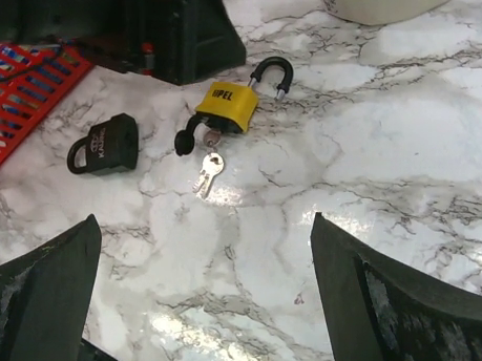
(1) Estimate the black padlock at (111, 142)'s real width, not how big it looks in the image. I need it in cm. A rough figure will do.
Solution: Around 5 centimeters across.
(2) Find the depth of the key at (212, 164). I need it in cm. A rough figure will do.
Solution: The camera is 37 centimeters from the key at (212, 164).
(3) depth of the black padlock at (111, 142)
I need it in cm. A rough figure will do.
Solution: 40 centimeters, roughly.
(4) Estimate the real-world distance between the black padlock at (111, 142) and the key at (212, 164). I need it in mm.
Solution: Best guess: 104 millimeters.
